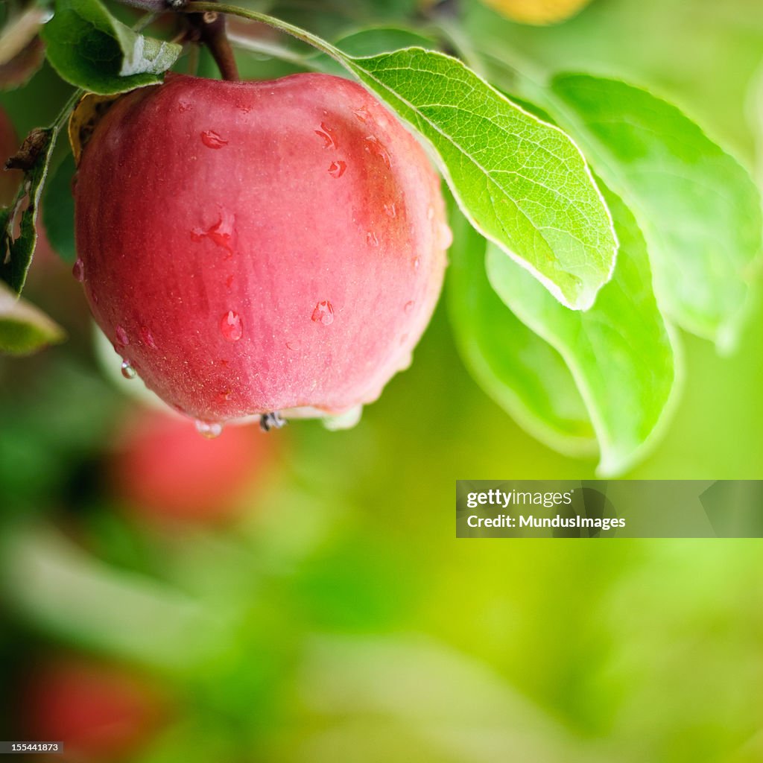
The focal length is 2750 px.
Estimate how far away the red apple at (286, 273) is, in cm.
49.1
